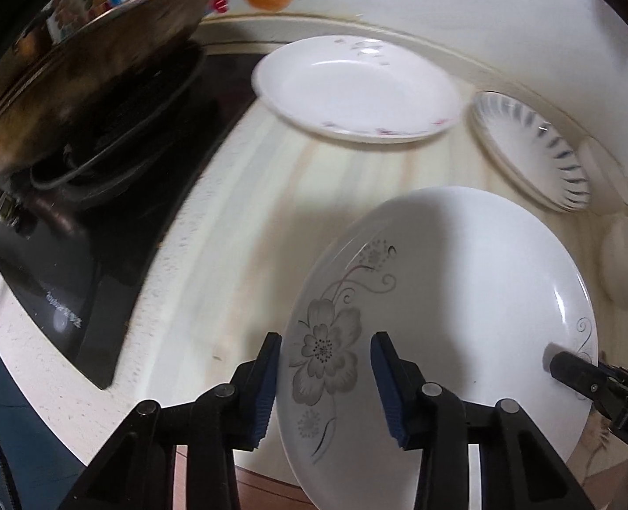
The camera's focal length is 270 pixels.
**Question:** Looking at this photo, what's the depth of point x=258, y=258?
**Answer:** 186 millimetres

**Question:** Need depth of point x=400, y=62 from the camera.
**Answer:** 278 millimetres

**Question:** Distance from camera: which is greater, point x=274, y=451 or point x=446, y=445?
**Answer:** point x=274, y=451

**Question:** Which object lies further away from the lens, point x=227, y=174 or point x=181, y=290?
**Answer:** point x=227, y=174

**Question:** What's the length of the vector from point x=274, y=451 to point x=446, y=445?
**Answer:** 132 millimetres

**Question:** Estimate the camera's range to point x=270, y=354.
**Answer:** 92 millimetres

